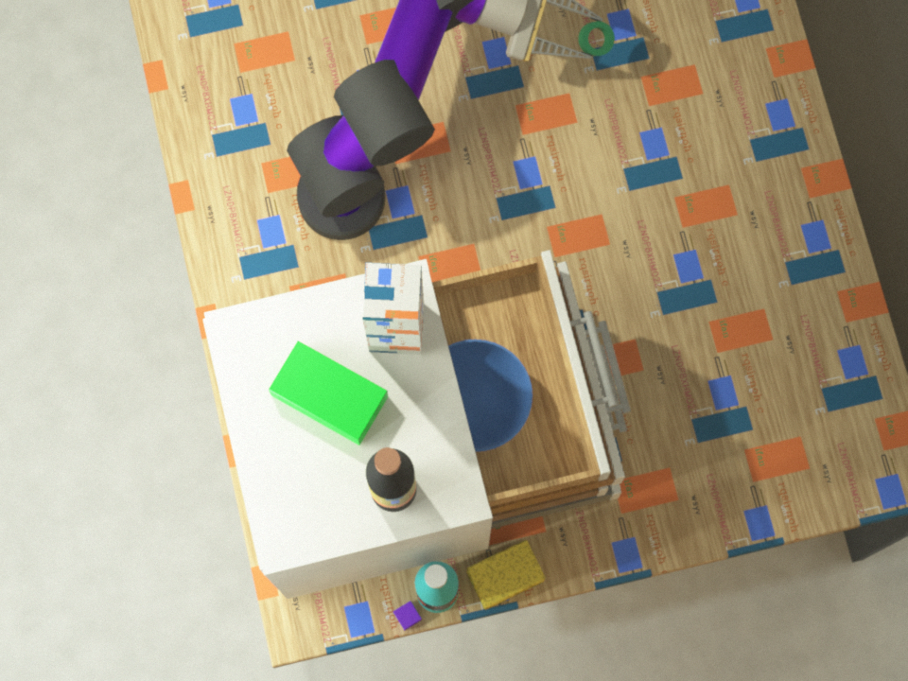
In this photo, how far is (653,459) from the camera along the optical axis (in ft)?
9.179

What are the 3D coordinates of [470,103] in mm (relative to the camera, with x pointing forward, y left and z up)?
(2922, -26, 365)

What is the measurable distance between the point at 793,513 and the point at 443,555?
52.0cm

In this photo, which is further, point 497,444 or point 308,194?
point 308,194

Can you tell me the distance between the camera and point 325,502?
244.2 cm

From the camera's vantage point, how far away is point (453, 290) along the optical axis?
8.459 feet

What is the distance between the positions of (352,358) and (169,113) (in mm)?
650

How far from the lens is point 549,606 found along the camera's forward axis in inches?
135.26

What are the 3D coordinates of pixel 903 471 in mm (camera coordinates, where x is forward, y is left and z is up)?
(2793, -663, -193)

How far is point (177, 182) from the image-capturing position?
113.95 inches

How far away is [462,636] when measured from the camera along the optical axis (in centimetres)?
342.4

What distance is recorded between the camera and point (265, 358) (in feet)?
8.151

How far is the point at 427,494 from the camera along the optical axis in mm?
2444

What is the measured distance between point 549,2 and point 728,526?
2.663 feet

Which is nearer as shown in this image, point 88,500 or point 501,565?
point 501,565

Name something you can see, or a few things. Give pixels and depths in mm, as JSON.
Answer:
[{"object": "block", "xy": [407, 616], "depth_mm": 2725}, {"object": "bowl", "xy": [491, 391], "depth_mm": 2550}]

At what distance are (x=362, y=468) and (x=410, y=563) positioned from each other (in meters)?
0.299

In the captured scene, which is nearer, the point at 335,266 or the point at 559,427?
the point at 559,427
